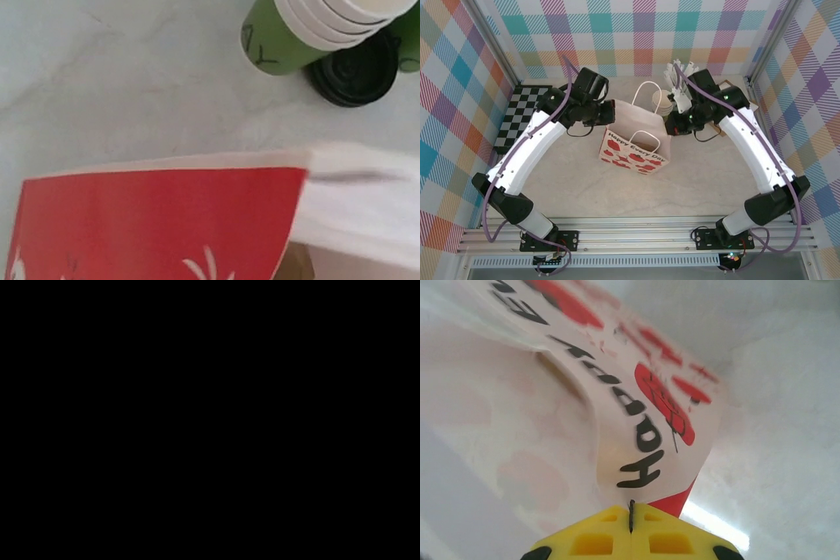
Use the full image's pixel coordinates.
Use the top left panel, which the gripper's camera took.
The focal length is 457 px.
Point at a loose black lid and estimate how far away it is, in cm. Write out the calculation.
Pixel: (355, 71)
Opposite edges: (318, 92), (397, 58)
Span in pixels = sqrt((397 - 318)^2 + (92 - 58)^2) = 86 px
Actual span ≈ 8.7 cm
Distance = focal length * actual span / span in pixels = 457 * 8.7 / 86 = 46.2 cm
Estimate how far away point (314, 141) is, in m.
0.448
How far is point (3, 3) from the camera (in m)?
0.366
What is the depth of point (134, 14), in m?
0.401
